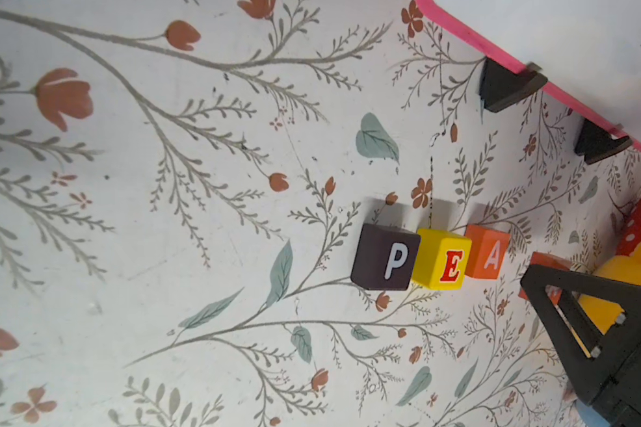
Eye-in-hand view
(1) dist the cube at column 491, row 243 to the block at column 387, row 251? Roughly is fine.
Solution: 3 in
(2) 2 in: is the block at column 387, row 251 wider than that?
Solution: nope
